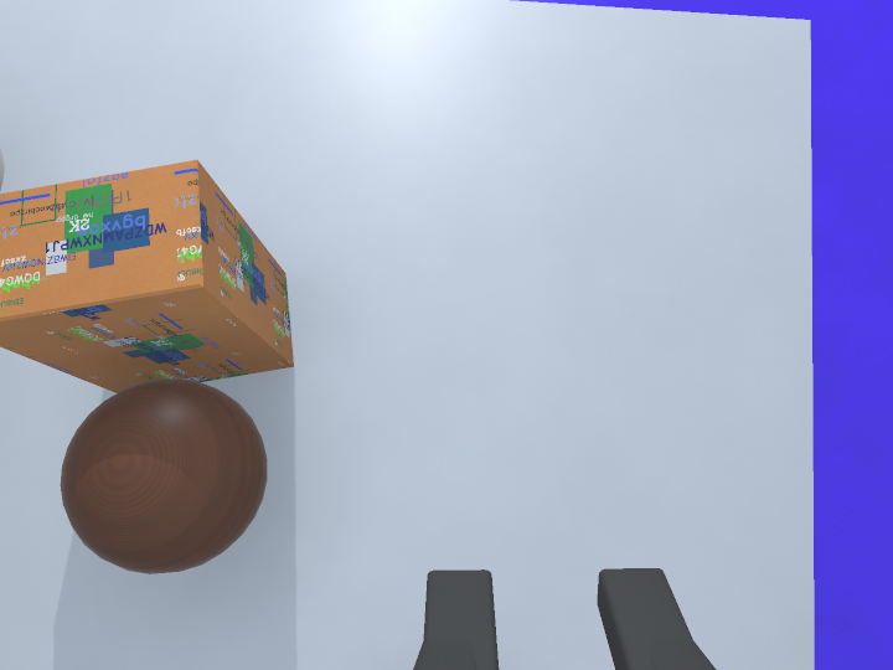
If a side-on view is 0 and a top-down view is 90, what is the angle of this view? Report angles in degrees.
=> 73°
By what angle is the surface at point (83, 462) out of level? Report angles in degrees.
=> 24°
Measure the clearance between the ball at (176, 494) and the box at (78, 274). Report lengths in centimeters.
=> 0.7 cm
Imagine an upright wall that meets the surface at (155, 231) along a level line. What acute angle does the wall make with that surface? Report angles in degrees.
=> 90°
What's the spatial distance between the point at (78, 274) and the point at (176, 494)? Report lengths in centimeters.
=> 6.8 cm
